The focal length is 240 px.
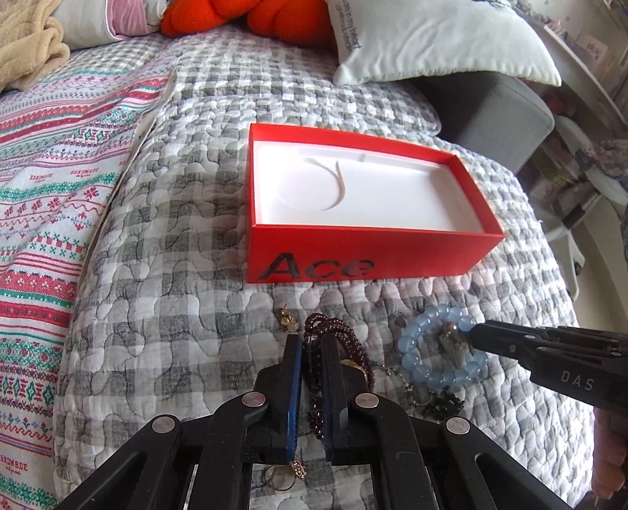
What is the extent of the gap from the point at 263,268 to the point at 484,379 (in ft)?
0.595

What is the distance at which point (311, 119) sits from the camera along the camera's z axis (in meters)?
0.298

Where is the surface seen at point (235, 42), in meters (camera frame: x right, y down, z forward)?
(-0.164, -0.457, 0.453)

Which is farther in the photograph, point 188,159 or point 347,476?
point 188,159

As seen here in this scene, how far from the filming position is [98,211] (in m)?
0.220

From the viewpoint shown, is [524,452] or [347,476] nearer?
[347,476]

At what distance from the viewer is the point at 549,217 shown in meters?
0.907

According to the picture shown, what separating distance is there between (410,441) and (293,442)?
32 mm

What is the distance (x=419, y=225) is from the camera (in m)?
0.196

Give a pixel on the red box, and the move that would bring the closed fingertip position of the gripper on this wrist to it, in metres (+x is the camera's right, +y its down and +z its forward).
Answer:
[353, 251], offset (0.022, -0.042, 0.036)

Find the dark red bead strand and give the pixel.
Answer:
[337,334]

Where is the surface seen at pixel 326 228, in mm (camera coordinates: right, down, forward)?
(6, -18, 145)

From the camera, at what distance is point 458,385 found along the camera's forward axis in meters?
0.176

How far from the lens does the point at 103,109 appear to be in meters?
0.285

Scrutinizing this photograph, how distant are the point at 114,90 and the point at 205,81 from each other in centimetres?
16.3

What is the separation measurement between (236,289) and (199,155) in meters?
0.135

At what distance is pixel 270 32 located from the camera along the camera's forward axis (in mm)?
477

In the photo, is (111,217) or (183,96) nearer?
(111,217)

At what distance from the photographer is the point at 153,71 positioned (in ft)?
1.075
